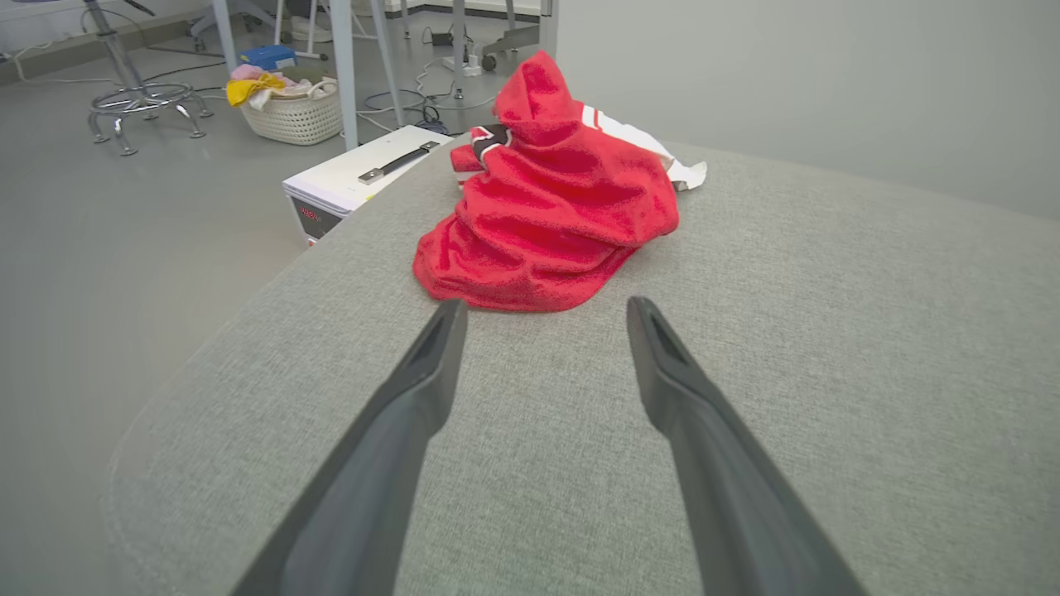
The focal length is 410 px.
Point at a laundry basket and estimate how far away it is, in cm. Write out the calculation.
Position in the image: (300, 121)
Edge pixels: (289, 98), (302, 145)
Size in the image = √((302 − 289)² + (145 − 98)²) = 49 px
Actual size ≈ 12.9 cm
Depth = focal length × actual size / size in the image = 410 × 12.9 / 49 = 107.9 cm
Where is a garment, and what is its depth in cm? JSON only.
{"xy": [568, 204], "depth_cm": 23.9}
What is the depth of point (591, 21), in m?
0.608
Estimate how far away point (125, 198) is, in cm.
103.3
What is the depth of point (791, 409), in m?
0.195
